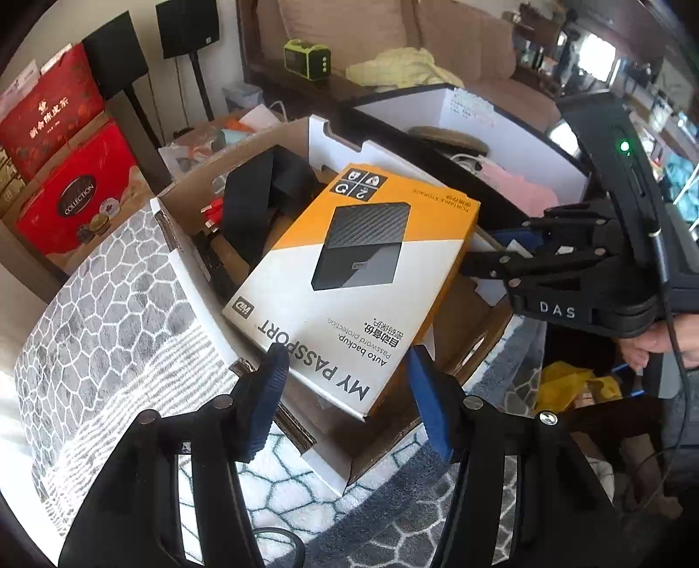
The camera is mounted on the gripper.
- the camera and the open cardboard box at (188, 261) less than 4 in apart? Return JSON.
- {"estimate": false}
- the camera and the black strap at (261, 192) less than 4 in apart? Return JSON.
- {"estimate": false}
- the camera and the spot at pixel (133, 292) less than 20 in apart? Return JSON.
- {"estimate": true}
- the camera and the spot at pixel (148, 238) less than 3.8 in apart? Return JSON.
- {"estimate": false}
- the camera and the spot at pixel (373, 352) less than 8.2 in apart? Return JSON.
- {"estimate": true}
